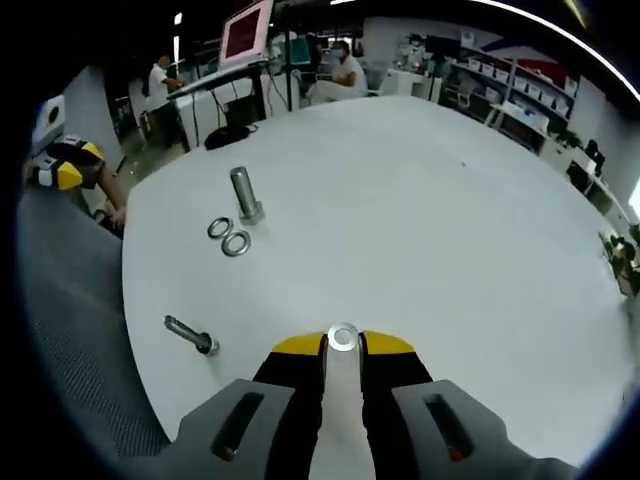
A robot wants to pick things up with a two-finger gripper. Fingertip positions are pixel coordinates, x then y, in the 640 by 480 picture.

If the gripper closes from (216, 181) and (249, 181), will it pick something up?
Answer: No

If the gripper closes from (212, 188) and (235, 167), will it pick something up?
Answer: No

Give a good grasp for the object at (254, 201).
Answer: [[228, 192], [260, 193]]

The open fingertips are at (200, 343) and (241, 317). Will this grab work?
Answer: No

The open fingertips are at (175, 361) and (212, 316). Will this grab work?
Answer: Yes

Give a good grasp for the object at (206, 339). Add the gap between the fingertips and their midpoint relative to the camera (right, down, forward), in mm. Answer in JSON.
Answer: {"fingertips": [[173, 346], [209, 323]], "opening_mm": 40, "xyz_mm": [-107, 73, 118]}

